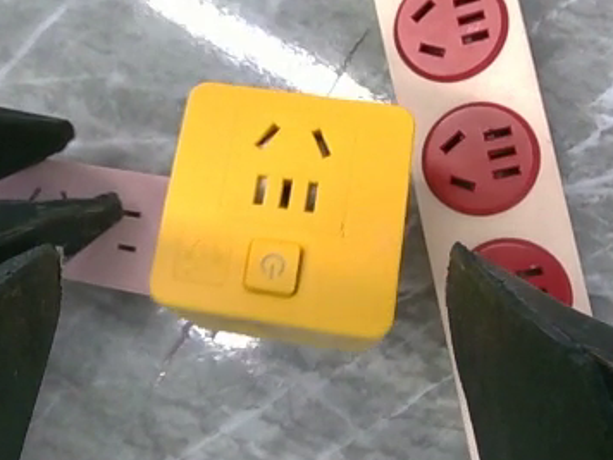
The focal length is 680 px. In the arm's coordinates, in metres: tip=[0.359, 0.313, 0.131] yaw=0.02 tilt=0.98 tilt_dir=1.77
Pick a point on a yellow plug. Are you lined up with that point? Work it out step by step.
Yellow plug: at (286, 214)
Going straight down, the gripper lands at: (265, 260)
Error right in the picture ≈ 0.004 m
Error up in the picture ≈ 0.011 m
Picture right, in the arm's axes = (cos(yaw), sin(yaw)) = (cos(0.02), sin(0.02)) = (1.000, 0.020)
Picture up, in the arm's axes = (-sin(yaw), cos(yaw)) = (-0.020, 1.000)
Move = error right × picture right + error up × picture up = 0.004 × (1.000, 0.020) + 0.011 × (-0.020, 1.000) = (0.004, 0.011) m
Target = tip + move = (0.359, 0.313) + (0.004, 0.011) = (0.363, 0.324) m
Distance to move = √(0.004² + 0.011²) = 0.012 m
Lined up (within 0.02 m)? 0.012 < 0.02, so yes
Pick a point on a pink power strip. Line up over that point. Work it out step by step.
Pink power strip: at (114, 254)
Going straight down, the gripper lands at: (265, 260)
Error right in the picture ≈ -0.080 m
Error up in the picture ≈ -0.001 m
Picture right, in the arm's axes = (cos(yaw), sin(yaw)) = (cos(0.02), sin(0.02)) = (1.000, 0.020)
Picture up, in the arm's axes = (-sin(yaw), cos(yaw)) = (-0.020, 1.000)
Move = error right × picture right + error up × picture up = -0.080 × (1.000, 0.020) + (-0.001) × (-0.020, 1.000) = (-0.080, -0.003) m
Target = tip + move = (0.359, 0.313) + (-0.080, -0.003) = (0.279, 0.310) m
Distance to move = √((-0.080)² + (-0.003)²) = 0.080 m
Lined up before the move (within 0.02 m)? 0.080 ≥ 0.02, so no
